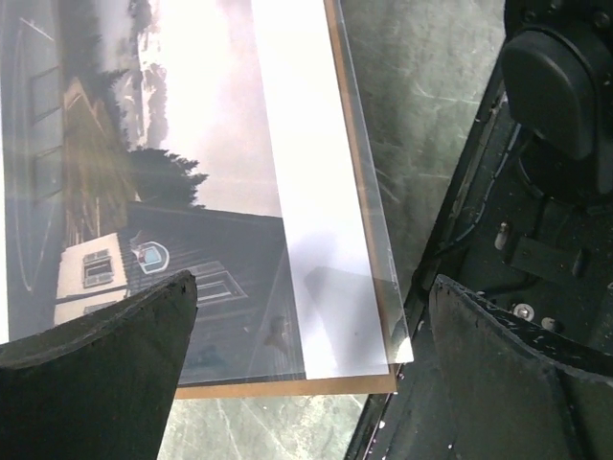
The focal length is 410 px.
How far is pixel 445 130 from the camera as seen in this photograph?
237mm

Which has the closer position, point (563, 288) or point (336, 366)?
point (336, 366)

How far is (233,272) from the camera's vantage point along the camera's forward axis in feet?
0.64

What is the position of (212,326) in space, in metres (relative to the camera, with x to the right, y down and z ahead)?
(-0.044, 0.045, 0.196)

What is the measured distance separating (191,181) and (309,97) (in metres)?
0.08

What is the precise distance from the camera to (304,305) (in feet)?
0.56

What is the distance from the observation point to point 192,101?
0.22 m

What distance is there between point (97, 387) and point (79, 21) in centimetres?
28.7

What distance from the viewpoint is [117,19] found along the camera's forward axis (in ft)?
0.87

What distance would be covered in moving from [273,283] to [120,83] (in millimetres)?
167

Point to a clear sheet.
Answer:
(374, 220)

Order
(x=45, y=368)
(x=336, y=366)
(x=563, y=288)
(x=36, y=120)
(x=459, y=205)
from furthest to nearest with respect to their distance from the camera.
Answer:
(x=36, y=120) → (x=459, y=205) → (x=563, y=288) → (x=336, y=366) → (x=45, y=368)

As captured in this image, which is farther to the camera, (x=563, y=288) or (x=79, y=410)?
(x=563, y=288)

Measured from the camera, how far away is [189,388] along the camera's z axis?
0.20m

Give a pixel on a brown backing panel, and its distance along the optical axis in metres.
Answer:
[288,388], 0.175 metres

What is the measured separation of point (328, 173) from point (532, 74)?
8.1cm

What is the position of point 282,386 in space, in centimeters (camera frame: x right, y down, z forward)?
(-1.0, 6.7, 17.6)

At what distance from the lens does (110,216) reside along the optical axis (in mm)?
251

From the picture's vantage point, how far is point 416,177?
0.24 metres
